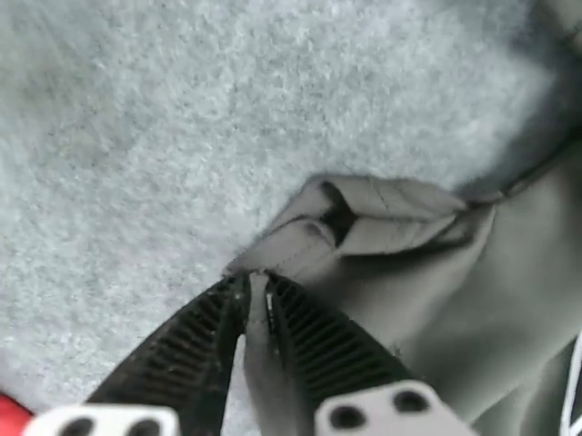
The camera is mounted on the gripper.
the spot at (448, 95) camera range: 115 mm.
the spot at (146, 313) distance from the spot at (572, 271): 149 mm.
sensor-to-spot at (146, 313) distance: 169 mm.
